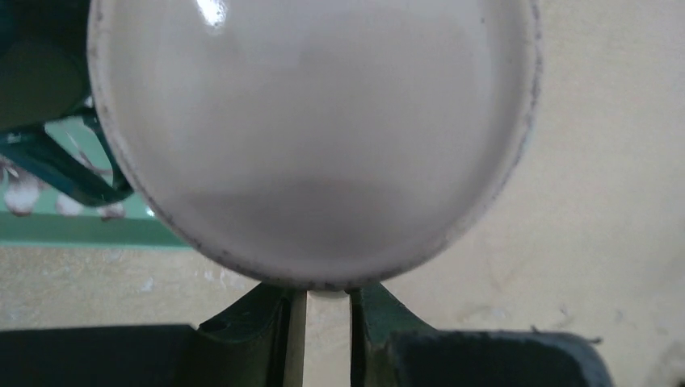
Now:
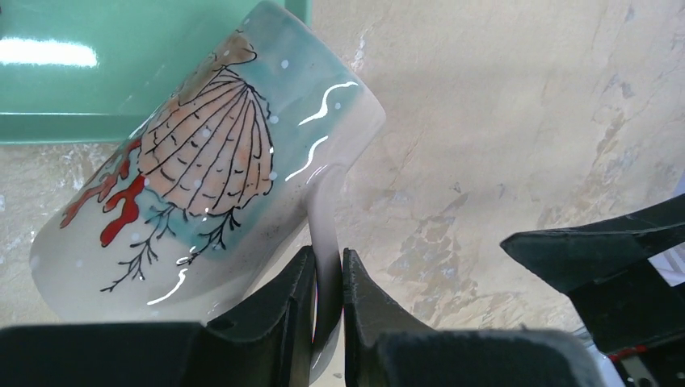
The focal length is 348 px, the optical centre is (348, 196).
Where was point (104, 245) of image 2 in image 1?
out of view
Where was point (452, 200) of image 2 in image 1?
[556, 321]
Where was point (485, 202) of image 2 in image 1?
[594, 328]
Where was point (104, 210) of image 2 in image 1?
hidden
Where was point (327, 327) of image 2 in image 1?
moved
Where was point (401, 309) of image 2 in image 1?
on the gripper
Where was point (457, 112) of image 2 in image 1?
[576, 235]
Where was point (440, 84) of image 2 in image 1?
[561, 207]
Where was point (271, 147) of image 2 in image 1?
hidden
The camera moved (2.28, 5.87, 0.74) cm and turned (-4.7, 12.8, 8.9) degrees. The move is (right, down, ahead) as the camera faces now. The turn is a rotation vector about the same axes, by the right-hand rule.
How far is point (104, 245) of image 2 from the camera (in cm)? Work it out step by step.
Same point in image 1: out of view, so can't triangulate
Depth ≈ 12.2 cm
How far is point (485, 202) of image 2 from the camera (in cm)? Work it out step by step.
Same point in image 1: (594, 328)
Lens distortion: small
Without the rotation = (594, 328) rotated by (4.7, -12.8, -8.9) degrees = (501, 254)
Shift in y = 254 - 202 = 52 px
Pixels from centre = 254 - 196 = 58 px
Depth = (focal length × move down - pixels from centre × move ahead) / shift = (348 × 5.87 - 58 × 0.74) / 52 = (2042.76 - 42.92) / 52 = 1999.84 / 52 = 38.5 cm
